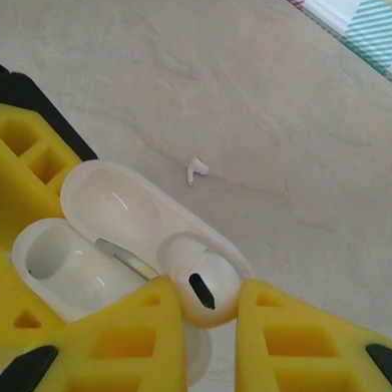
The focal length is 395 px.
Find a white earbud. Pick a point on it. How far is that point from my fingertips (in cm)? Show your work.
Where the fingertips would meet: at (210, 304), depth ≈ 9.3 cm
White earbud: at (200, 280), depth ≈ 8.5 cm
Forward = object depth - fingertip depth = 8.5 - 9.3 = -0.8 cm
Right of the fingertips ≈ -0.2 cm
Down from the fingertips ≈ -0.8 cm
Distance = sqrt(forward^2 + right^2 + down^2) = sqrt((-0.8)^2 + (-0.2)^2 + (-0.8)^2) = 1.1 cm
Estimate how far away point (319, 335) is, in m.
0.07
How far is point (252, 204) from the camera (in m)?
0.44
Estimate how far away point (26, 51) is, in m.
0.52
